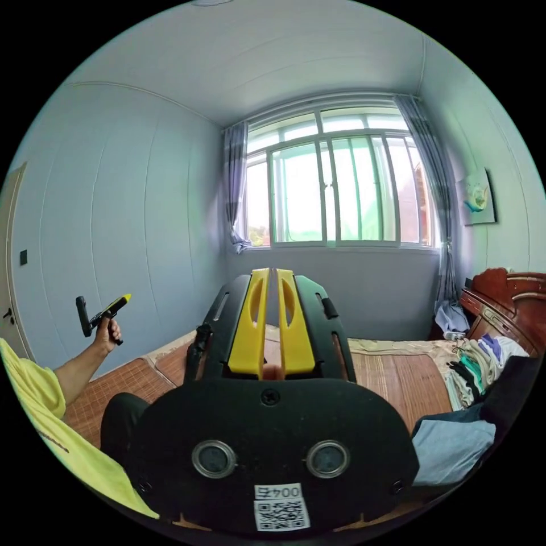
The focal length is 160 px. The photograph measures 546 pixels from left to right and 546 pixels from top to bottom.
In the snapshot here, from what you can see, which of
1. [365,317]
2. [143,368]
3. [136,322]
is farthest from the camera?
[365,317]

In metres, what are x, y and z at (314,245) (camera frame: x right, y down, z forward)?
(0.523, -0.425, 2.013)

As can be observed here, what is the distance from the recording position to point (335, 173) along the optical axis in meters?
1.741

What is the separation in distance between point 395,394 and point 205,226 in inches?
106.79

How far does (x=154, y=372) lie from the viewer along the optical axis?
2.688 ft

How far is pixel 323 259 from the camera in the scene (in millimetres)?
1938

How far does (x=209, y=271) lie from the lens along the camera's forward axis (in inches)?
89.98

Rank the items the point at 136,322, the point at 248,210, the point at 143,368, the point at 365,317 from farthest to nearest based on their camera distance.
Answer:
1. the point at 248,210
2. the point at 365,317
3. the point at 136,322
4. the point at 143,368

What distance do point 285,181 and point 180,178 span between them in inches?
58.11

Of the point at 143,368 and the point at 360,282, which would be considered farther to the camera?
the point at 360,282

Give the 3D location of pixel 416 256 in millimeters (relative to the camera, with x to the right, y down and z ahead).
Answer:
(1667, -251, 1433)

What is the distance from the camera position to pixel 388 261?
1.590 meters

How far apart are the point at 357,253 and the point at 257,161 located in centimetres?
203.8

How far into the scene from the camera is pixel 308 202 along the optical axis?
2004 millimetres

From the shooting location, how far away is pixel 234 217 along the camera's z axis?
2285mm

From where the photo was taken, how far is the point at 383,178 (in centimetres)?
150.7

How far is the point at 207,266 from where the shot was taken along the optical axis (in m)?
2.261

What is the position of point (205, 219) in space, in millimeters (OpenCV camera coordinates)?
(-1022, -864, 2131)

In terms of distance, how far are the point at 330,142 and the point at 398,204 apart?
121.7 cm

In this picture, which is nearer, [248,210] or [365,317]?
[365,317]

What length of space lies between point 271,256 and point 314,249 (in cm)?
61.8

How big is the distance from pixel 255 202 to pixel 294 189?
655mm

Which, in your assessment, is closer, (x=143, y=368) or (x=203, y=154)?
(x=143, y=368)
